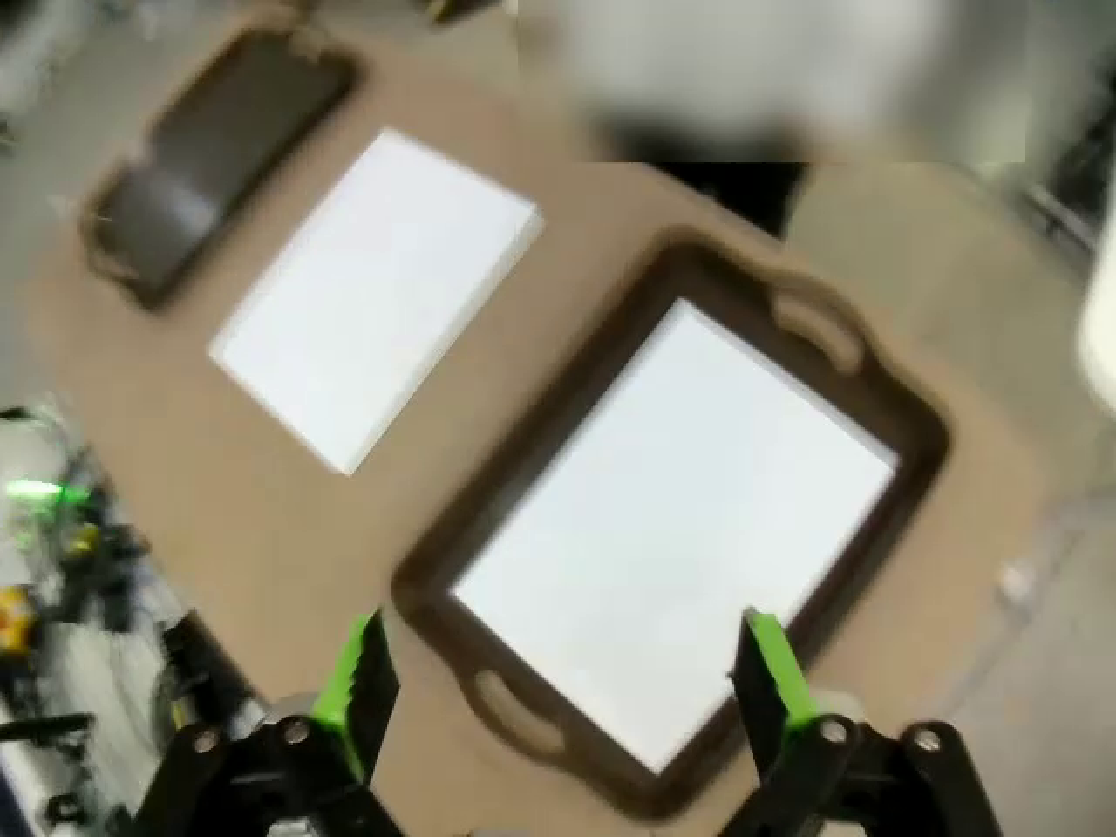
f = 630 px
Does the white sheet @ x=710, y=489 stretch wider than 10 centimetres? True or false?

True

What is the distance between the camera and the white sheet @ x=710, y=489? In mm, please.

The camera is 471 millimetres from the white sheet @ x=710, y=489.

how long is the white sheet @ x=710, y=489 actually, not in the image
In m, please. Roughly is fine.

My estimate is 0.30 metres.

